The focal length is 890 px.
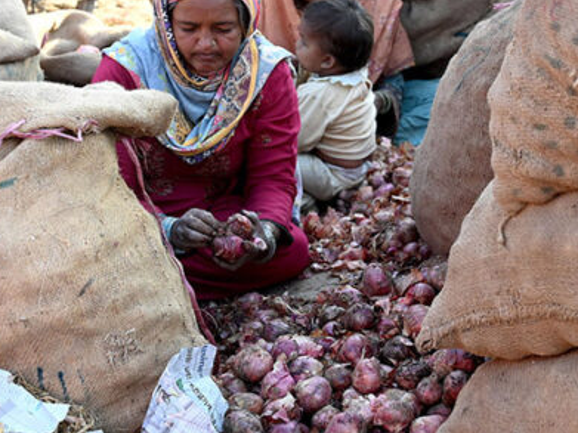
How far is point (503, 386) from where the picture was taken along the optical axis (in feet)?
6.34

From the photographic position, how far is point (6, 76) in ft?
10.9

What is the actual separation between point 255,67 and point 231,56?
0.33ft

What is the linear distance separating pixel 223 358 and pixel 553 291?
1.18 metres

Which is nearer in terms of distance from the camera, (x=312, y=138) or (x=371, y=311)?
(x=371, y=311)

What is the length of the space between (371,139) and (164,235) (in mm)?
1922

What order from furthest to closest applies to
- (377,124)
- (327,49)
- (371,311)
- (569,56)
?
(377,124)
(327,49)
(371,311)
(569,56)

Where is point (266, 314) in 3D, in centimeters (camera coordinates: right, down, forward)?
(-7, 32, 286)

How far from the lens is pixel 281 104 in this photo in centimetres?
304

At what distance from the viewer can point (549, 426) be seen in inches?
70.0

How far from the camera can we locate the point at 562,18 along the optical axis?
5.13ft

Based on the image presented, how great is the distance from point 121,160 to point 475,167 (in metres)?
1.06

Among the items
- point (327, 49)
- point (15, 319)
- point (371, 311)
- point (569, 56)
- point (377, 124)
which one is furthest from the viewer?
point (377, 124)

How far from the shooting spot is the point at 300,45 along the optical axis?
4005mm

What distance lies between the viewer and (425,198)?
2854 mm

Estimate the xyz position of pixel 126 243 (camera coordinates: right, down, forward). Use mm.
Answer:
(-379, 62, 2045)

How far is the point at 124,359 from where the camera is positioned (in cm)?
199

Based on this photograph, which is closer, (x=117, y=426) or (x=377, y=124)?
(x=117, y=426)

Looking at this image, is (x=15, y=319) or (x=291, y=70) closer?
(x=15, y=319)

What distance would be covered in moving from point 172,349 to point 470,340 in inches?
27.3

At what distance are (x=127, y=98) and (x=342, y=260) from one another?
53.0 inches

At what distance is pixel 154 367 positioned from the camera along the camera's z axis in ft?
6.72

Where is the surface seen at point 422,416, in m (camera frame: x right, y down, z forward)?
(0.33, 0.50, 2.21)
